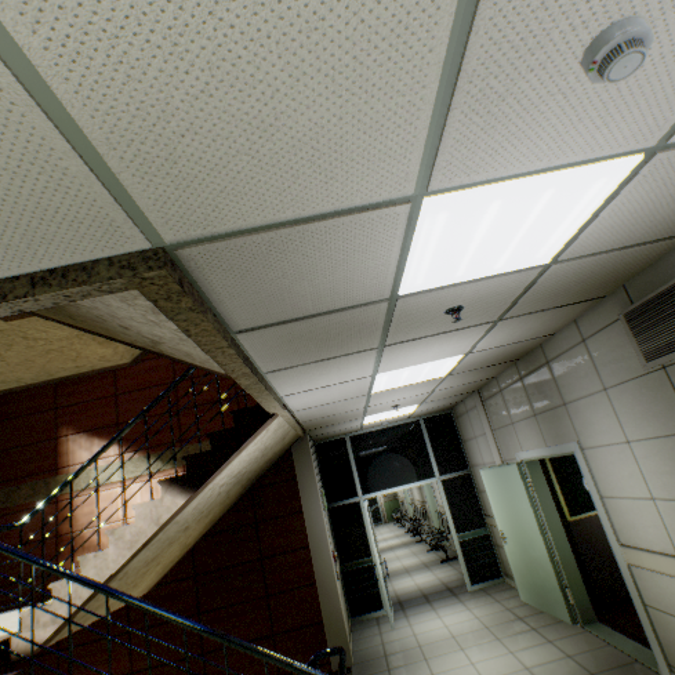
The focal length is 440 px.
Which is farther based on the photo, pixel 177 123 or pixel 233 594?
pixel 233 594

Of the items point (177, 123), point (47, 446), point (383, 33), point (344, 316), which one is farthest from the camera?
point (47, 446)

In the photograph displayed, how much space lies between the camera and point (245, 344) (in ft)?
9.29

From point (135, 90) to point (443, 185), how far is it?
109 cm

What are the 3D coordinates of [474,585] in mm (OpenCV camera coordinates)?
(2548, 4611, 8344)

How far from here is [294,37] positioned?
3.26ft

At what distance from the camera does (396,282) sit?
2.47 m

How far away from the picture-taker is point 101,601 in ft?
15.7

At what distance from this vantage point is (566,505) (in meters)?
6.32

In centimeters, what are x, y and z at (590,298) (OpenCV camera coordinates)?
(213, -33, 367)

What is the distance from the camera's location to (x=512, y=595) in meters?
7.50

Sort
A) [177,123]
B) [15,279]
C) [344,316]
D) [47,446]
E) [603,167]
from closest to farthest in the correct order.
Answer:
[177,123], [15,279], [603,167], [344,316], [47,446]

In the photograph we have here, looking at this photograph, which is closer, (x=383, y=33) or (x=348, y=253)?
(x=383, y=33)

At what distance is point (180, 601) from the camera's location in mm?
6642

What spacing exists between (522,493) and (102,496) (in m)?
6.40

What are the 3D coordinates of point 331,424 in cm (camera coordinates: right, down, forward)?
(-9, 144, 741)

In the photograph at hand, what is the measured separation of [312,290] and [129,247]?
0.94 metres

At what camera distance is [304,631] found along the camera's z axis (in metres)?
6.49

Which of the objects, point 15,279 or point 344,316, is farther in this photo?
point 344,316

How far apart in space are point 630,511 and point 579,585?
2330 millimetres

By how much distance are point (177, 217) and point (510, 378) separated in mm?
5568

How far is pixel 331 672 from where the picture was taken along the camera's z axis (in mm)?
6244

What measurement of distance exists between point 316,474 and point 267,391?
14.1ft
